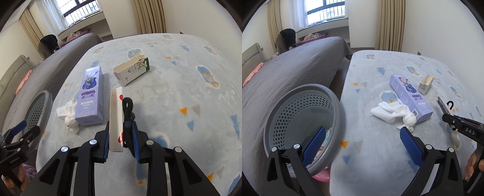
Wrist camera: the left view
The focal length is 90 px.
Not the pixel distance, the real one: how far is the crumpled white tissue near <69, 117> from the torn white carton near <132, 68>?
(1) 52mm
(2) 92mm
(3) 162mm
(3) 162mm
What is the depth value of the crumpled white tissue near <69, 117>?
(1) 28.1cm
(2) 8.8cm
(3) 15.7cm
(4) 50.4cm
(3) 15.7cm
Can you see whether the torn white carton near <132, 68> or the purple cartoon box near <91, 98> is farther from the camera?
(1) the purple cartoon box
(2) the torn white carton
(2) the torn white carton
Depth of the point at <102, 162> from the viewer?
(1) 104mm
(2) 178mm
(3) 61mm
(3) 61mm
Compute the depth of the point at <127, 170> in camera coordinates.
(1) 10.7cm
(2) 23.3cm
(1) 10.7cm
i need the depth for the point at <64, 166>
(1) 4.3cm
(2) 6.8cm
(1) 4.3cm
